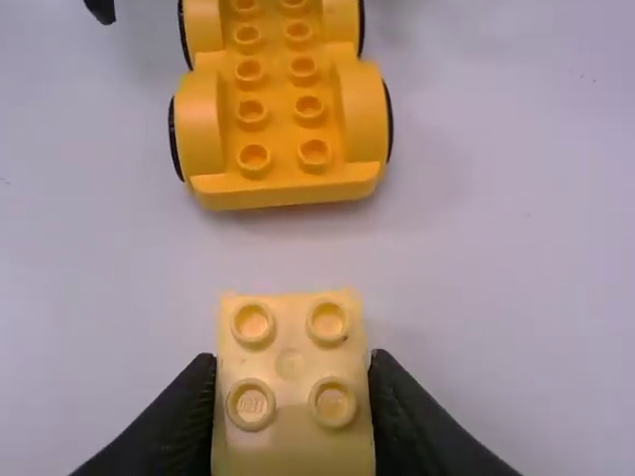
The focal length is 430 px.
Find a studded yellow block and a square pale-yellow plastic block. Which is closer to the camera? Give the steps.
Studded yellow block: pixel (280, 117), depth ≈ 12.3 cm
Square pale-yellow plastic block: pixel (292, 416), depth ≈ 8.4 cm
Depths: 8.4 < 12.3
Answer: square pale-yellow plastic block
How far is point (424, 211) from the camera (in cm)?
13.0
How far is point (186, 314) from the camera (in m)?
0.117
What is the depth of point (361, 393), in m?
0.086
